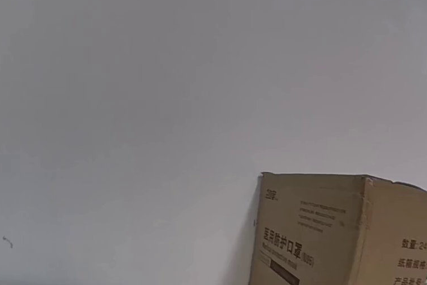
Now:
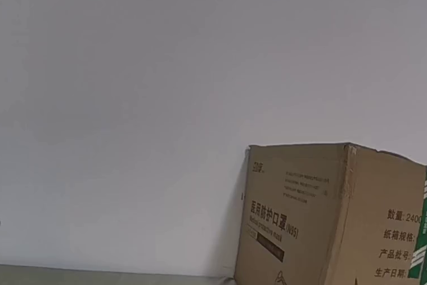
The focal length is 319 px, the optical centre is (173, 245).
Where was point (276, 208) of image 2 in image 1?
[290, 236]
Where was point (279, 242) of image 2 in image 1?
[294, 270]
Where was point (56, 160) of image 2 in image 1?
[70, 184]
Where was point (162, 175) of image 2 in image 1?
[176, 201]
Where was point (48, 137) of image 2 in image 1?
[62, 161]
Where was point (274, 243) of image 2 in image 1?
[289, 271]
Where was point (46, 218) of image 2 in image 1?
[59, 242]
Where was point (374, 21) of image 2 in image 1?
[383, 46]
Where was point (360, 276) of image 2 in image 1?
out of view
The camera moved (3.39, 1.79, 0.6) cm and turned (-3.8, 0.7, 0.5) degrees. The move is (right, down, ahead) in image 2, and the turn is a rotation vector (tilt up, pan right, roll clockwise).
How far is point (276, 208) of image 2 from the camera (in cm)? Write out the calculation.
In image 1: (290, 236)
Lens distortion: too large to triangulate
Estimated depth ≈ 85.3 cm
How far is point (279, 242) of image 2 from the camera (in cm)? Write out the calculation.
In image 1: (294, 270)
Lens distortion: too large to triangulate
Estimated depth ≈ 81.4 cm
